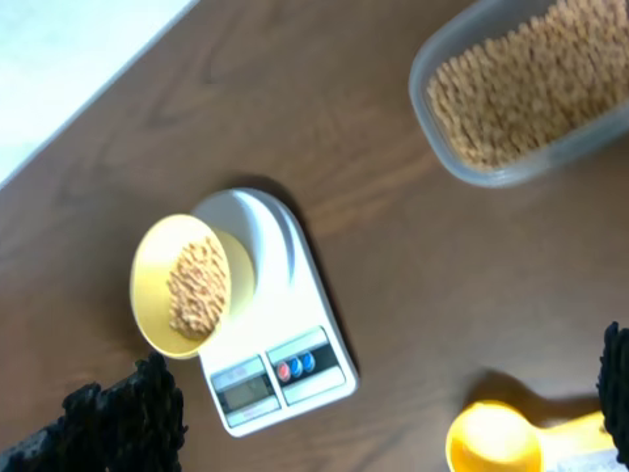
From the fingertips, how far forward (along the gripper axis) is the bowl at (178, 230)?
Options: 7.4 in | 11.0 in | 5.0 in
11.0 in
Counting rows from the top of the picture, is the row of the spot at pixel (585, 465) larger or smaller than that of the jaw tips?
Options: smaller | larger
larger
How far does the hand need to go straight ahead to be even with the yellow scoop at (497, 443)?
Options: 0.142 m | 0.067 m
0.142 m
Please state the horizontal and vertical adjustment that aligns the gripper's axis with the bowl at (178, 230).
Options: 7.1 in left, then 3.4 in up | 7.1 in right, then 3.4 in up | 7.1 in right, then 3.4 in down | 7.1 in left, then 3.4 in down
7.1 in left, then 3.4 in down
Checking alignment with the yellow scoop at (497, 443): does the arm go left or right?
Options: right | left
right
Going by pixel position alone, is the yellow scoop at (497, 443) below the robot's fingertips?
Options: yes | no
yes
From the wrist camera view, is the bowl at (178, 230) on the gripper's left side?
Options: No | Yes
Yes
